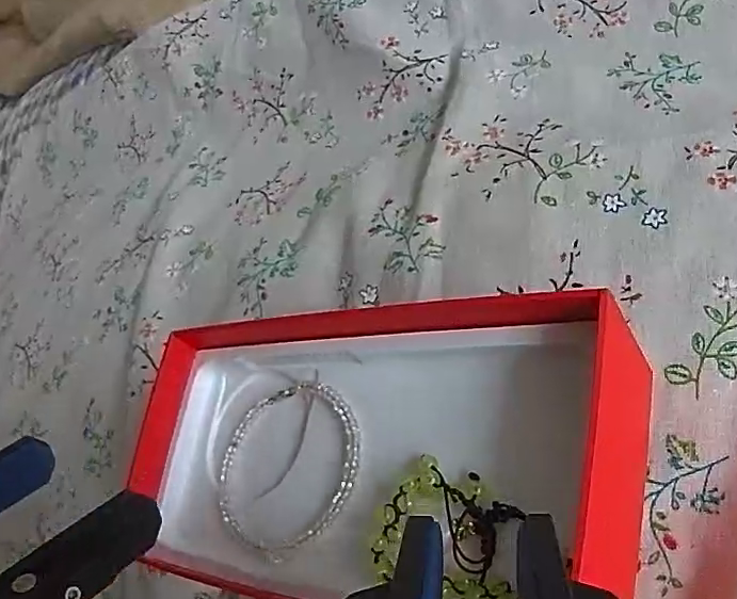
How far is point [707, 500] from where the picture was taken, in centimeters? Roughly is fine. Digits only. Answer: 18
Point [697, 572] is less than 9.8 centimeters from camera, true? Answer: no
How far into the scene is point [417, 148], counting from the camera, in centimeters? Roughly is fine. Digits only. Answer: 33
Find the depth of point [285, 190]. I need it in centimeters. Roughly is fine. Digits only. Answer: 38
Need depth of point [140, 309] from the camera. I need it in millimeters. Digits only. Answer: 370
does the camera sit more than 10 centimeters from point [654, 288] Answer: yes
